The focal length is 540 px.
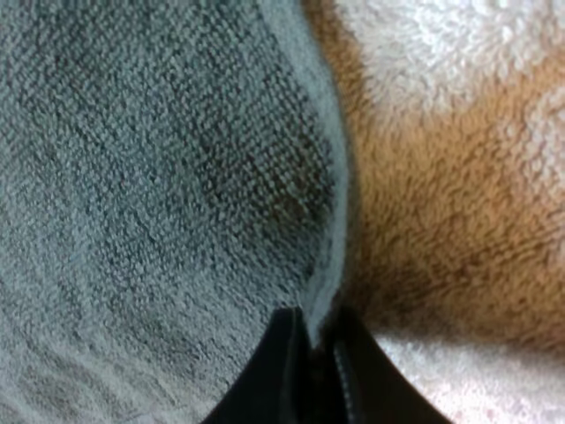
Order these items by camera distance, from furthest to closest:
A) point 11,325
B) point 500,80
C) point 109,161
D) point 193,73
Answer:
point 11,325 → point 109,161 → point 193,73 → point 500,80

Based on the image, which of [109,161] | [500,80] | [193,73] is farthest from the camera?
[109,161]

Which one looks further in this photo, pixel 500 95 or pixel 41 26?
pixel 41 26

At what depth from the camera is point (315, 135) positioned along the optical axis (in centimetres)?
10.9

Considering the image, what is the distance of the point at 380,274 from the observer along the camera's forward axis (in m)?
0.121

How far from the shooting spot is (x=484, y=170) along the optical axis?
0.334 ft

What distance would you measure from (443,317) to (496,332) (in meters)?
0.011

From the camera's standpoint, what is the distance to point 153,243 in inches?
5.50

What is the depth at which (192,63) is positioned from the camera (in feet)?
0.372

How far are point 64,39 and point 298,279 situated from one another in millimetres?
78

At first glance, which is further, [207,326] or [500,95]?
[207,326]

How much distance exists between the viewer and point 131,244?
0.470ft

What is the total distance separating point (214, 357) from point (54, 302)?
5.5 centimetres

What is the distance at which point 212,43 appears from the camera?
0.110 m

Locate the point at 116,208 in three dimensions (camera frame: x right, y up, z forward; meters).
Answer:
(-0.045, 0.003, 0.141)

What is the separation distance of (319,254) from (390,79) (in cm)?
4.1

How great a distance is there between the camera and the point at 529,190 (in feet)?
0.329

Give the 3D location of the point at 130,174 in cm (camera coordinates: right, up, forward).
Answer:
(-3.9, 1.1, 13.4)

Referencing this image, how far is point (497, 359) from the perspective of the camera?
11.9cm

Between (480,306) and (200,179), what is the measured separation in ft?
0.222

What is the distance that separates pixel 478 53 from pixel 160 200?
0.079m

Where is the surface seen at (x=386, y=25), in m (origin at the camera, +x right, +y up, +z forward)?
(0.018, 0.035, 0.098)

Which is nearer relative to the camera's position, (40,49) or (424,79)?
(424,79)
